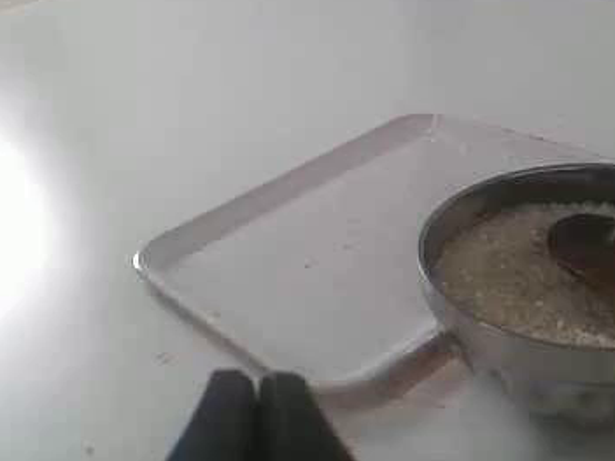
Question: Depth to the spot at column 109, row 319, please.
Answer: roughly 47.0 centimeters

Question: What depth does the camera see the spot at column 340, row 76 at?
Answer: roughly 73.3 centimeters

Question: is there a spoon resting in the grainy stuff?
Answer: yes, a dark spoon is sitting in it.

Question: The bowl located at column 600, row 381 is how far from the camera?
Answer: roughly 32.1 centimeters

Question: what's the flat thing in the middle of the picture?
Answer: a shallow, light-colored tray

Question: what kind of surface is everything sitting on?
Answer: a plain white surface

